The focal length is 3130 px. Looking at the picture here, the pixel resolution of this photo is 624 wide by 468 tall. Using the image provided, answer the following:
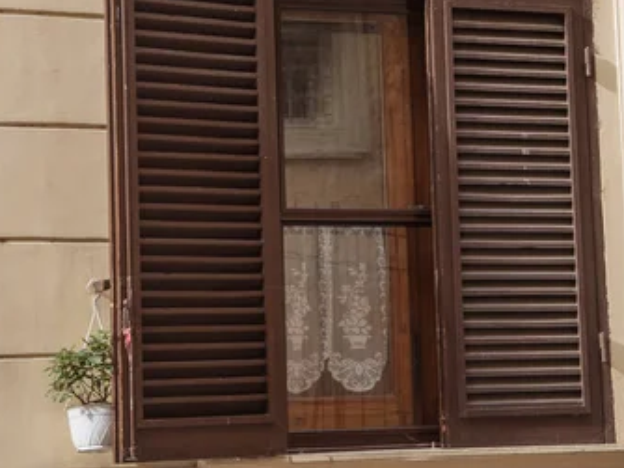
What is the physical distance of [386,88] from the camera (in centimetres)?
1137

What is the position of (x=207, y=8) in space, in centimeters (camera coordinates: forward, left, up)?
(1044, 35, 75)

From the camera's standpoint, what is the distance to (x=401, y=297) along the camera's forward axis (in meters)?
11.2

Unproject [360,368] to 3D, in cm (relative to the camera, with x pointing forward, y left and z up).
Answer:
(1105, -17, -47)

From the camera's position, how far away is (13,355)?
1017cm

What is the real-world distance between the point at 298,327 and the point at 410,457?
2.52 feet

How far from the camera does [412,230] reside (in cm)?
1123

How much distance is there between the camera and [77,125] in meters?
10.5

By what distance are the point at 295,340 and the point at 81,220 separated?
3.36 feet

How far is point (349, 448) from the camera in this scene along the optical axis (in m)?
10.9

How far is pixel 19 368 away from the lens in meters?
10.2

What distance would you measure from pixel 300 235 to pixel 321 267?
0.13 metres

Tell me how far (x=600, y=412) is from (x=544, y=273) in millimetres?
533

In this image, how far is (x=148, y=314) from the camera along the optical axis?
9.94 metres

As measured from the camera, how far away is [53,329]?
33.6 ft

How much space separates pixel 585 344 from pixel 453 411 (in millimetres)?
605

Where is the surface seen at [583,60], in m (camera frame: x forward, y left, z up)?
(11.36, -0.99, 0.63)

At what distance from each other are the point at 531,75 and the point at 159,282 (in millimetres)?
1952
